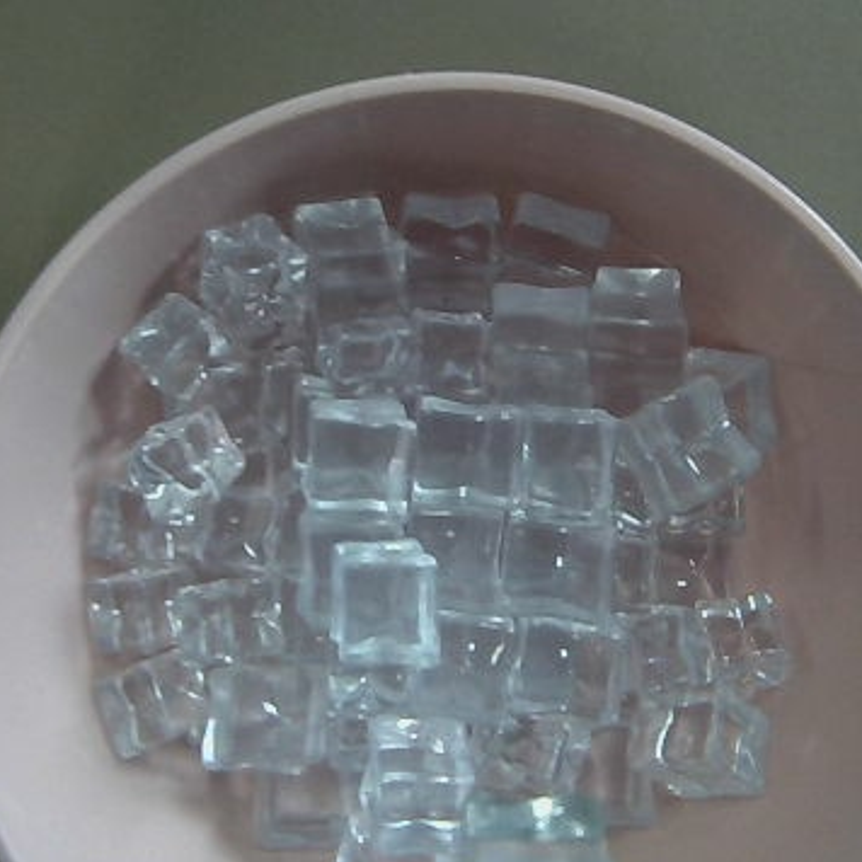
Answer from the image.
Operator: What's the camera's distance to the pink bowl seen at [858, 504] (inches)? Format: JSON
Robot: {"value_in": 9.8}
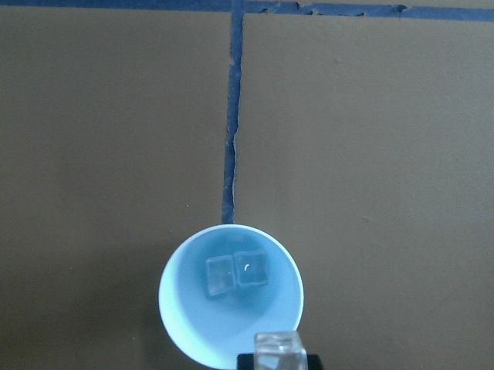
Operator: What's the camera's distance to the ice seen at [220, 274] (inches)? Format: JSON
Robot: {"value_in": 10.0}
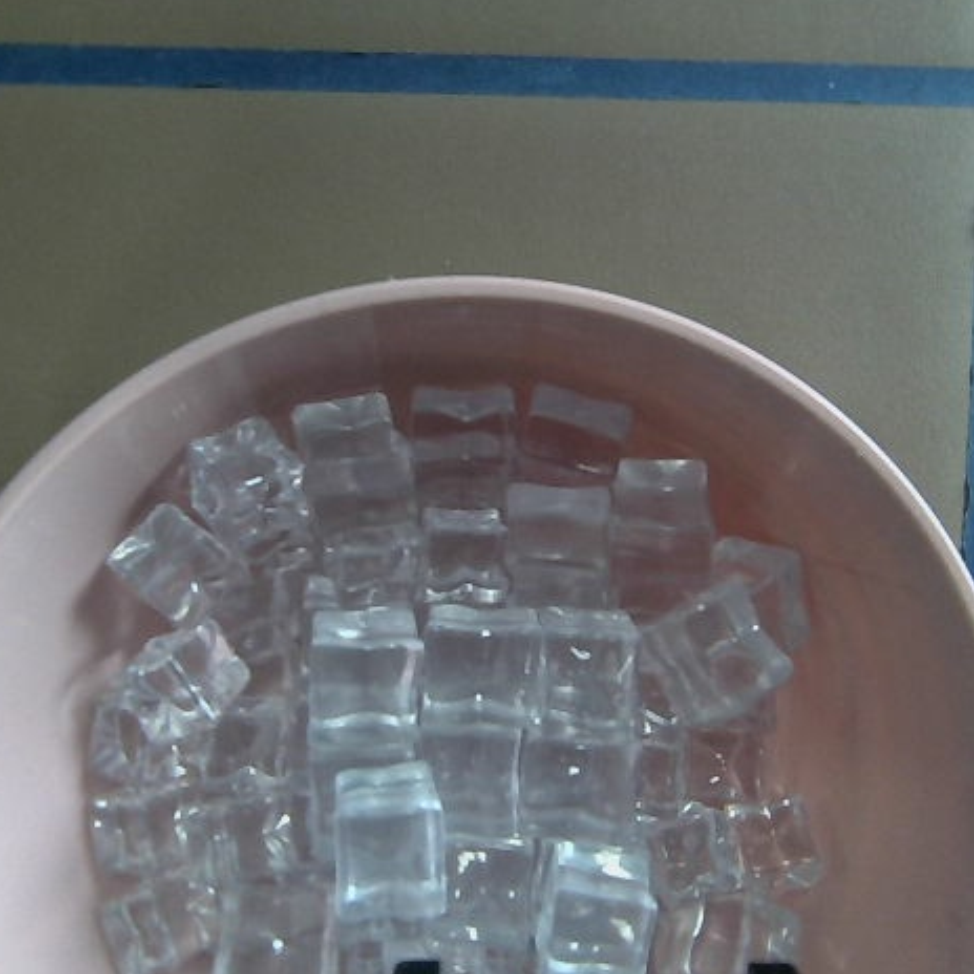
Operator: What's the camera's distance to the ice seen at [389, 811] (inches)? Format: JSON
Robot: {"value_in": 8.2}
